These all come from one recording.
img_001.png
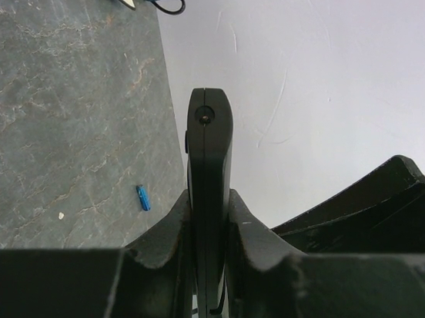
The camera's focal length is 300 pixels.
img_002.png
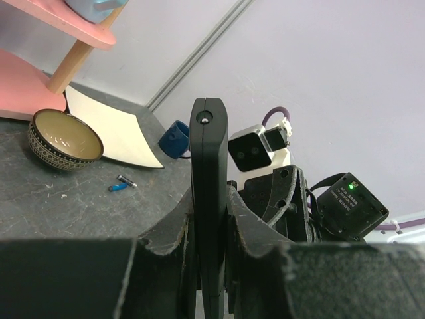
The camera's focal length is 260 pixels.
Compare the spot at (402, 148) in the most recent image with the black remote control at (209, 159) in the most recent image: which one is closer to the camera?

The black remote control at (209, 159) in the most recent image.

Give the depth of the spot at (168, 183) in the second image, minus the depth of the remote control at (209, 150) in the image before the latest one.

0.580 m.

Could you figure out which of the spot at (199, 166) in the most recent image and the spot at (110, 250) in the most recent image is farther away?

The spot at (199, 166) in the most recent image.

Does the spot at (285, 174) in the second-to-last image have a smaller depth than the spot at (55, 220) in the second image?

No.

